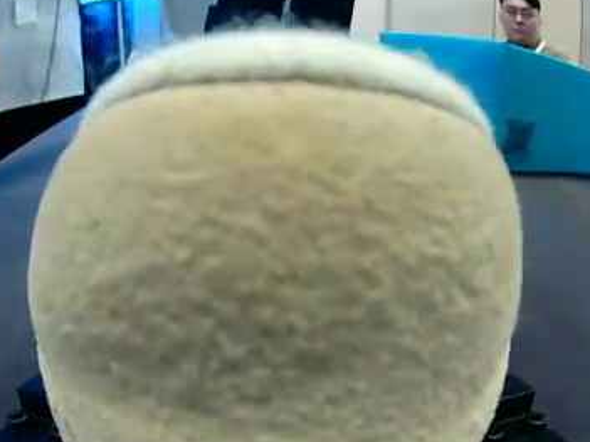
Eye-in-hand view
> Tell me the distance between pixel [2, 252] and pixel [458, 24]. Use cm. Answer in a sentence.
They're about 255.5 centimetres apart.
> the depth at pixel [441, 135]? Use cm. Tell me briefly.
About 4.5 centimetres from the camera.
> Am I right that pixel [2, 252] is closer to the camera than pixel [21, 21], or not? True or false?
True
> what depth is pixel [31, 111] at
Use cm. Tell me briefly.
Approximately 82.2 centimetres.
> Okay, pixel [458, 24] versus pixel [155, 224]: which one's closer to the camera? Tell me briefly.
Going with pixel [155, 224].
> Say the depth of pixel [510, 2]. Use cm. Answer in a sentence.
The camera is 108.1 centimetres from pixel [510, 2].
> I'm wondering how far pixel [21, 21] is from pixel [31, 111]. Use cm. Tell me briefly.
~30.0 centimetres
